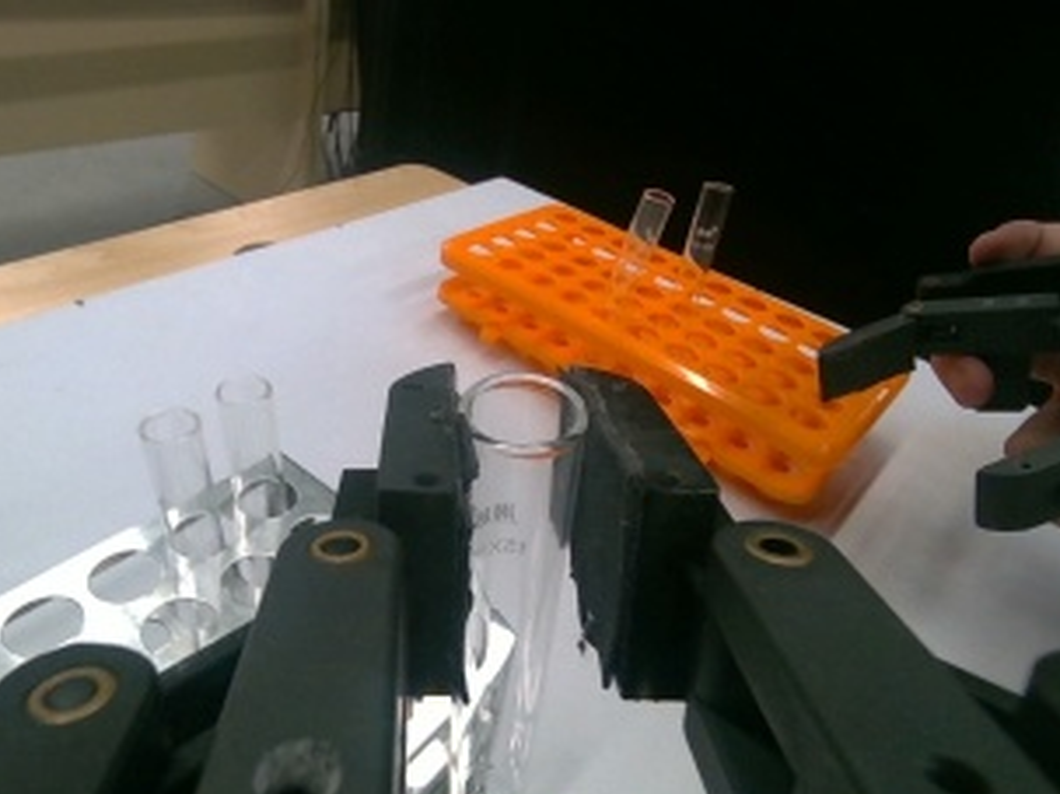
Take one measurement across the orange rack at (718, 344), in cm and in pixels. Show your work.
Real size ≈ 24.0 cm
Opposite edges: (467, 232), (856, 440)
Size in pixels = √((856 − 467)² + (440 − 232)²) = 441 px
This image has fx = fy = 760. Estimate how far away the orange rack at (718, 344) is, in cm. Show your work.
Distance = focal length × real size / size in pixels = 760 × 24.0 / 441 = 41.4 cm
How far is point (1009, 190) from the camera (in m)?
0.87
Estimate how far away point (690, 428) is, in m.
0.38
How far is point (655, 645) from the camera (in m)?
0.08
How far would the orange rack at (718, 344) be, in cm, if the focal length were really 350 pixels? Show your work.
Distance = focal length × real size / size in pixels = 350 × 24.0 / 441 = 19.0 cm
